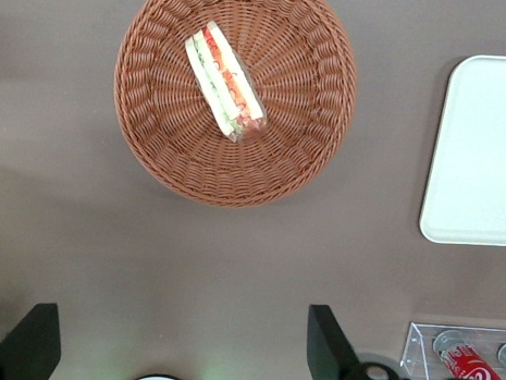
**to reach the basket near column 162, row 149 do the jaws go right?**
No.

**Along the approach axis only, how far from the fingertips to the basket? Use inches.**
16.0 inches.

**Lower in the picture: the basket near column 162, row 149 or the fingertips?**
The fingertips.

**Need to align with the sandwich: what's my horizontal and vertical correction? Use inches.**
Right 0.9 inches, then up 4.1 inches.

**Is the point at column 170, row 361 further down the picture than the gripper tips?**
Yes.

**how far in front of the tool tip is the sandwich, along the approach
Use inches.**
12.7 inches.

